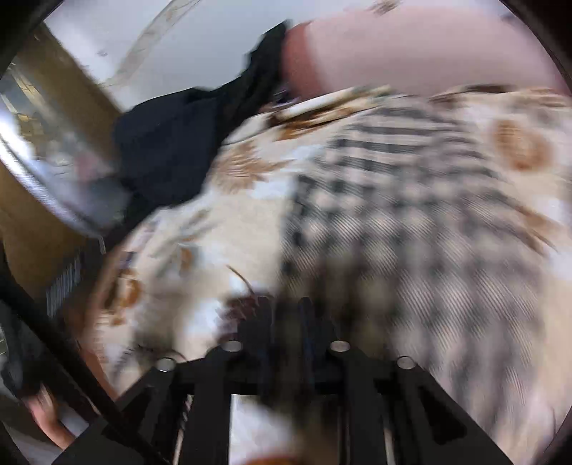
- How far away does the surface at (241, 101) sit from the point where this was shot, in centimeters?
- ~40 centimeters.
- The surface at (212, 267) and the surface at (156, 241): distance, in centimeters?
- ~21 centimeters.
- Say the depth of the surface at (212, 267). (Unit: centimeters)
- ~29 centimeters.
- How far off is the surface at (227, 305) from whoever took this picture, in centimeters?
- ~24 centimeters.
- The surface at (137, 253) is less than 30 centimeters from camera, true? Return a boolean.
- False
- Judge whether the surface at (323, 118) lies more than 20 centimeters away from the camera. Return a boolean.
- True
